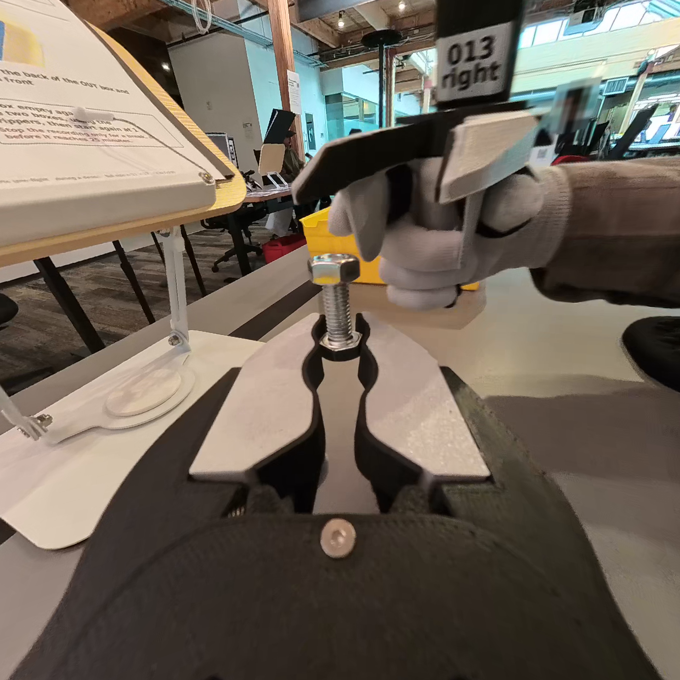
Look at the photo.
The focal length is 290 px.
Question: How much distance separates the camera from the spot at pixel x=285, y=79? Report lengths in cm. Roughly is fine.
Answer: The camera sees the spot at pixel x=285, y=79 at a depth of 367 centimeters.

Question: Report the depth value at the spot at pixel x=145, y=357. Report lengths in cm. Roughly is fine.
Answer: In this image, the depth of the spot at pixel x=145, y=357 is roughly 33 centimeters.

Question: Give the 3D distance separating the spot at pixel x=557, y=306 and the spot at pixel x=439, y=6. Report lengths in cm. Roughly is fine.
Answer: Going straight from the spot at pixel x=557, y=306 to the spot at pixel x=439, y=6 covers 35 centimeters.

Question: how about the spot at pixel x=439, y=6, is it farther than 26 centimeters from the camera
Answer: nope

